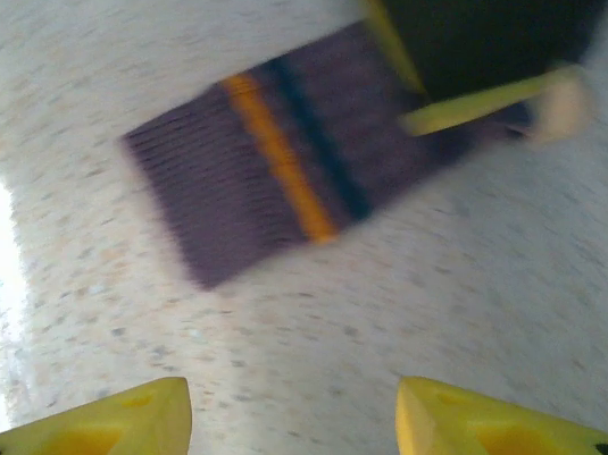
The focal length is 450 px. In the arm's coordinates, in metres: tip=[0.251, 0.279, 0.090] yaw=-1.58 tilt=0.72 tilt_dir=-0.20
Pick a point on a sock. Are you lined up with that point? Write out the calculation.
Sock: at (275, 174)
Spot straight below the gripper: (257, 375)
Error right in the image ≈ 0.005 m
Error up in the image ≈ 0.077 m
Image right, in the arm's axes = (cos(yaw), sin(yaw)) = (cos(-1.58), sin(-1.58)) = (-0.009, -1.000)
Image up, in the arm's axes = (-sin(yaw), cos(yaw)) = (1.000, -0.009)
Move = error right · image right + error up · image up = 0.005 · (-0.009, -1.000) + 0.077 · (1.000, -0.009) = (0.077, -0.006) m
Goal = tip + move = (0.251, 0.279) + (0.077, -0.006) = (0.328, 0.273) m
Distance to move = √(0.077² + (-0.006)²) = 0.077 m
Lined up (within 0.02 m)? 0.077 ≥ 0.02, so no
